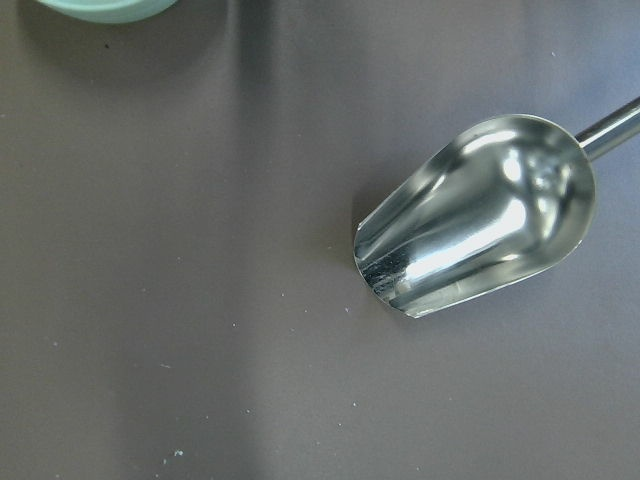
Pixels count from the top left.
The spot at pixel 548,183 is three centimetres above the table.
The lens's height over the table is thirty-one centimetres.
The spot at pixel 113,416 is zero centimetres above the table.
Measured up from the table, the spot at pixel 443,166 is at three centimetres.
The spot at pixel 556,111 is zero centimetres above the table.
